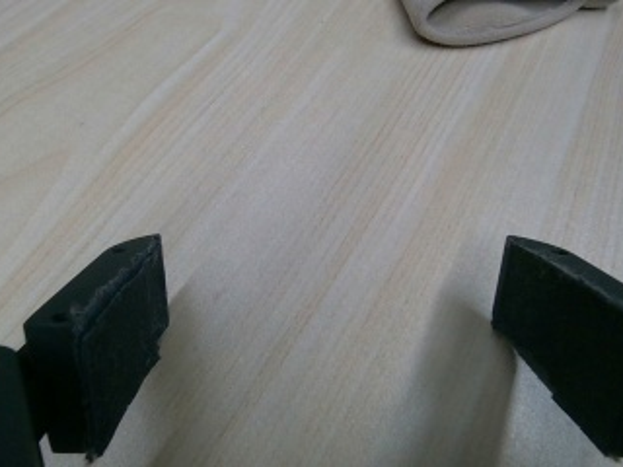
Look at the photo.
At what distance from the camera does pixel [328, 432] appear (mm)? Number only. 95
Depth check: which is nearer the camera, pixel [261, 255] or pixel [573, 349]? pixel [573, 349]
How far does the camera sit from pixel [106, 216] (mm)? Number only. 117
